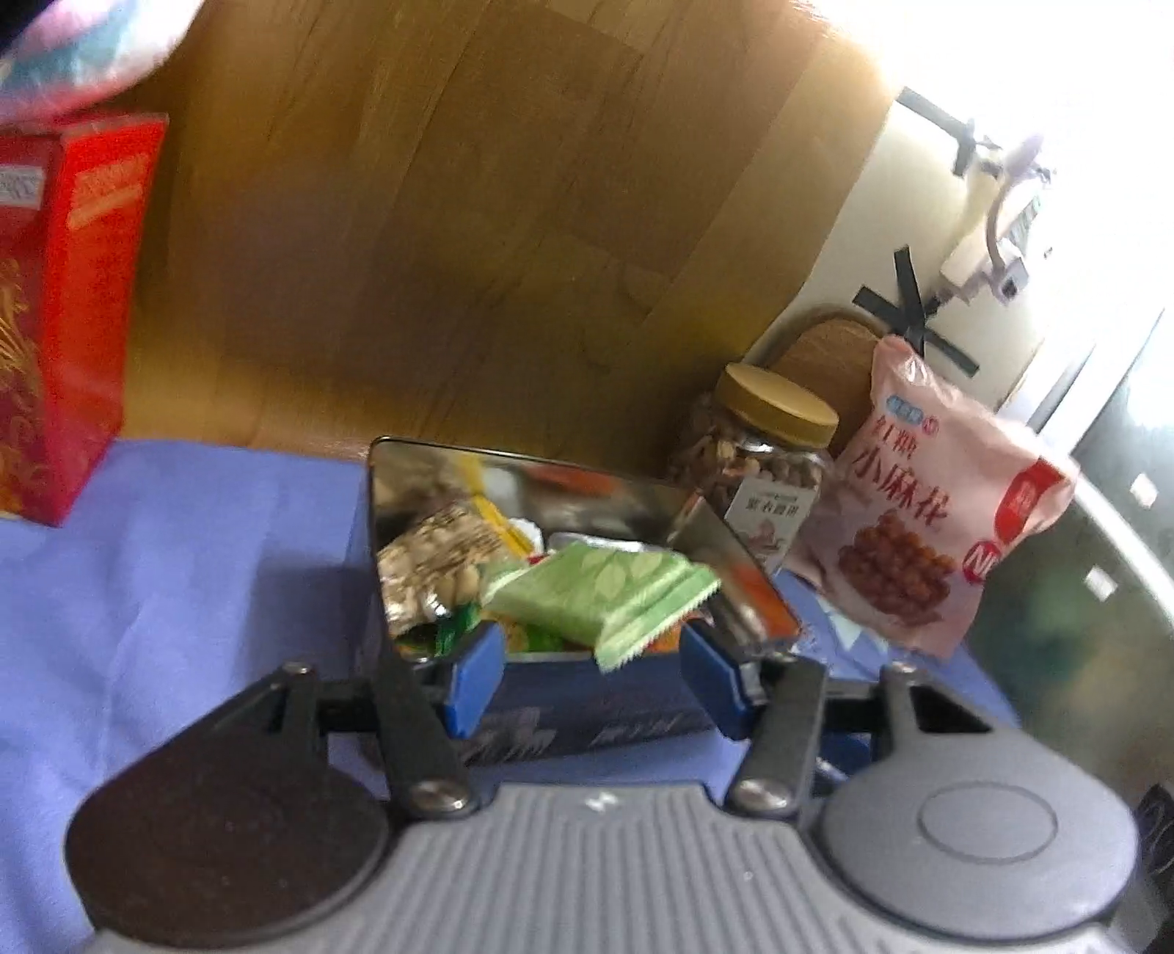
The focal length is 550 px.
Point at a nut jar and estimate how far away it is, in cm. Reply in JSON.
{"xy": [756, 439], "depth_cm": 32.7}
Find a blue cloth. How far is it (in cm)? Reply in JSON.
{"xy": [189, 571], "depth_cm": 20.0}
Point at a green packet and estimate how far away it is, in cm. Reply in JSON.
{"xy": [609, 601], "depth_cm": 21.7}
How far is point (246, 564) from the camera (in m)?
0.22
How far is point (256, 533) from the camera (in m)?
0.24
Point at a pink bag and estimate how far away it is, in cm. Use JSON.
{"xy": [935, 488], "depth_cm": 37.5}
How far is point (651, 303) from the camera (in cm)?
32.7
